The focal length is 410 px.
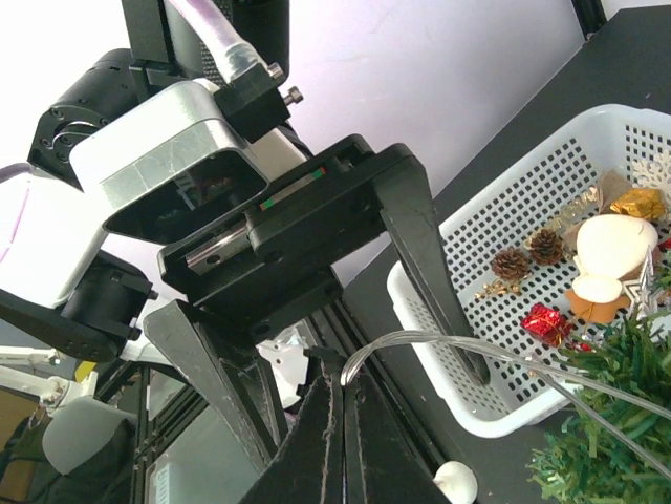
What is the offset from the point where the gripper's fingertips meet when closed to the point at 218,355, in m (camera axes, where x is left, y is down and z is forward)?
(0.045, 0.004, 0.056)

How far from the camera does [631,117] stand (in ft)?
1.468

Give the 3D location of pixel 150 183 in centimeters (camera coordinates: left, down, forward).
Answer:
(4.8, -1.8, 10.8)

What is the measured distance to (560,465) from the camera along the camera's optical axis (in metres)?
0.141

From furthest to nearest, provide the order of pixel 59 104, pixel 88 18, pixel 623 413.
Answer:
1. pixel 88 18
2. pixel 59 104
3. pixel 623 413

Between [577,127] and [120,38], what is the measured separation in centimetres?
59.4

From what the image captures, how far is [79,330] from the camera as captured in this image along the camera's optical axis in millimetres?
369

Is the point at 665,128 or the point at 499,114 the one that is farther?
the point at 499,114

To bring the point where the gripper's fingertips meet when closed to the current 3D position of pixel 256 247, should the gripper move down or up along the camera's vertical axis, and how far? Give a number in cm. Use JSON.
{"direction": "up", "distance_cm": 3.6}

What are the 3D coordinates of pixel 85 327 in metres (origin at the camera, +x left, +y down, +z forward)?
(0.227, 0.068, 0.376)

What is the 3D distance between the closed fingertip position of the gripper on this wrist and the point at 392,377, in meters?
0.529

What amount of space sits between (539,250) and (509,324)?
0.100m

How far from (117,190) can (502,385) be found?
0.473 m

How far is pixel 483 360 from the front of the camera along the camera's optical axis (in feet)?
0.448

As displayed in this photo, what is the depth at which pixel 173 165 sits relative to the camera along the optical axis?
10.7 cm

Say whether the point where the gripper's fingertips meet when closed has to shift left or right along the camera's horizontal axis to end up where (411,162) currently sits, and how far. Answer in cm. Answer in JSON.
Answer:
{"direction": "right", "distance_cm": 2.6}

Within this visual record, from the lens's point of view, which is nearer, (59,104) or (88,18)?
(59,104)

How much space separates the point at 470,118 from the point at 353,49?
0.265 meters

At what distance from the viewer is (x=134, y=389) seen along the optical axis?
1.188 meters

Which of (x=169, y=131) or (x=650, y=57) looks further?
(x=650, y=57)

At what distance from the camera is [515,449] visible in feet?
1.424

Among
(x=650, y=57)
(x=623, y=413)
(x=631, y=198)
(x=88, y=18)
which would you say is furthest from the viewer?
(x=650, y=57)

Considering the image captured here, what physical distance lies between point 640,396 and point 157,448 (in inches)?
39.14

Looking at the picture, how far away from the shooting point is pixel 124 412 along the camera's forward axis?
3.707 ft

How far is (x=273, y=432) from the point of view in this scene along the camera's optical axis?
15.9cm

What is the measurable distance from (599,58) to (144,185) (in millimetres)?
819

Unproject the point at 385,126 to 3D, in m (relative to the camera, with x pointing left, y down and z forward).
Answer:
(-0.096, -0.225, 0.728)
